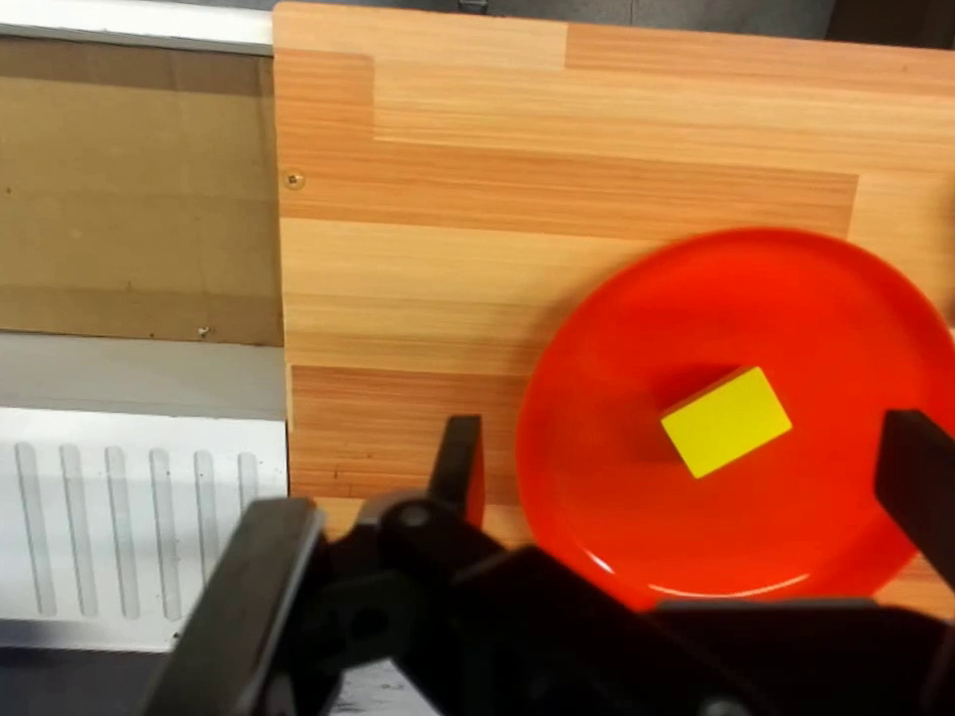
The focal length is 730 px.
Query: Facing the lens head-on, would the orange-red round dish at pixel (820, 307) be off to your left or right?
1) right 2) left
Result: 2
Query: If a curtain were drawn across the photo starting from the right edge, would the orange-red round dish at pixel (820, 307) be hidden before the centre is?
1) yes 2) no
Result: 1
